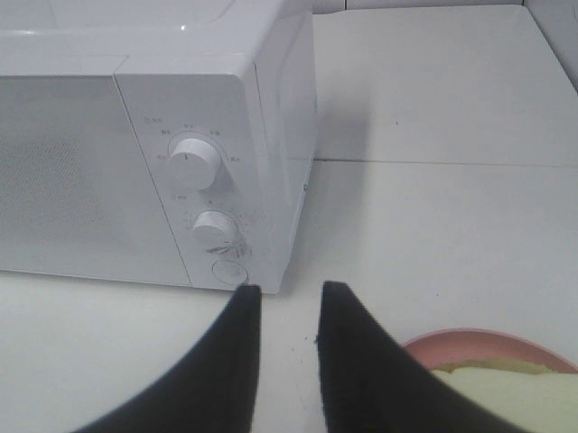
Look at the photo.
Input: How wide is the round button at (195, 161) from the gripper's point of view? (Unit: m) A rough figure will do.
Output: 0.04 m
